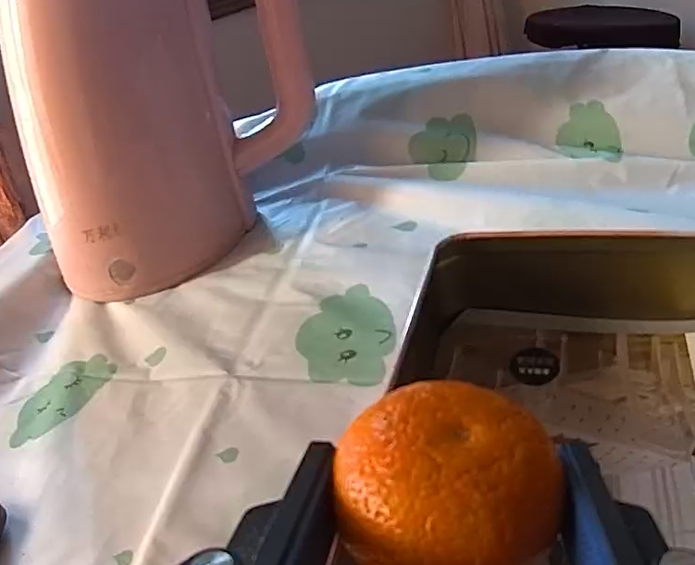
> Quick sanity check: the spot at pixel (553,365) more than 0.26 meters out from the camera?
No.
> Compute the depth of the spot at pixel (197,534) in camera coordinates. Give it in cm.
Roughly 17.3 centimeters from the viewpoint.
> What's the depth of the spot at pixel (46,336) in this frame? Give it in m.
The depth is 0.310 meters.
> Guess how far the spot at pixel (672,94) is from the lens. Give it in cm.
That's 32.4 centimeters.
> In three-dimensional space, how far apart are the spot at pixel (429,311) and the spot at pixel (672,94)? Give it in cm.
Just about 26.9 centimeters.
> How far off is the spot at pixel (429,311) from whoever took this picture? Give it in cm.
About 19.2 centimeters.
